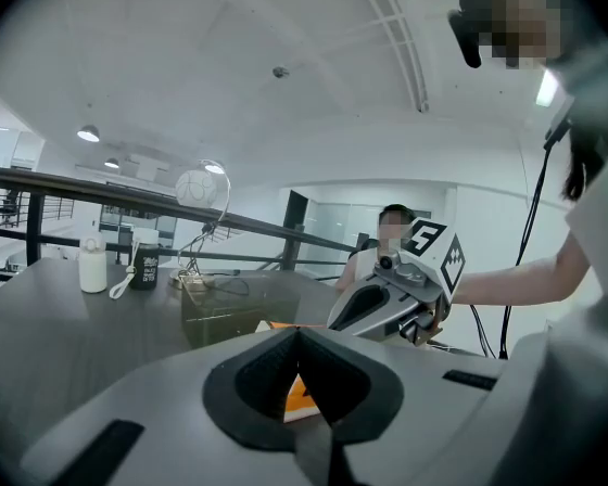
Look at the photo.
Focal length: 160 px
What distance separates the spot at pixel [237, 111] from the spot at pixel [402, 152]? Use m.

3.24m

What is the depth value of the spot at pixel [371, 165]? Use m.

2.39m

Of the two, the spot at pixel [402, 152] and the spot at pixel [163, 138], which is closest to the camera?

the spot at pixel [402, 152]

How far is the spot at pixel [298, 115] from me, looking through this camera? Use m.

2.90m

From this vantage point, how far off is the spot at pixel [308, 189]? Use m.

4.82m

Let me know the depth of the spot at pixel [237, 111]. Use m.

2.75m

